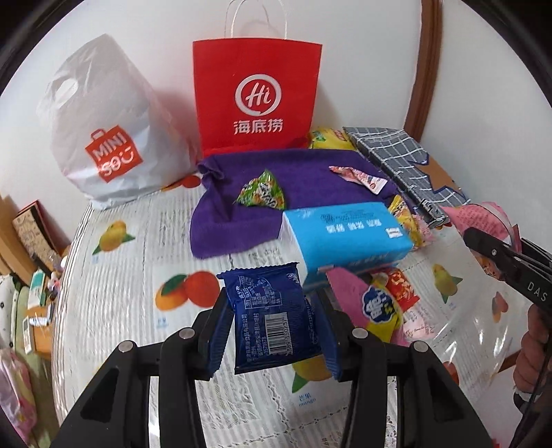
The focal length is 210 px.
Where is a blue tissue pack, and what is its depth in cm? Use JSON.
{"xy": [361, 237], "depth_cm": 22.7}
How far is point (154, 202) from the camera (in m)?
0.339
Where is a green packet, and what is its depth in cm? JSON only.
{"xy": [261, 190], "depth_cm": 30.9}
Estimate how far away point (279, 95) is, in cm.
32.9
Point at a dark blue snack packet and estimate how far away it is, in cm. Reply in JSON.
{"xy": [273, 313], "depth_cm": 10.1}
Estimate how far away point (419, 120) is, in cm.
52.9
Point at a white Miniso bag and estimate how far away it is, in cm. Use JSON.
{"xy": [116, 143], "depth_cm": 25.1}
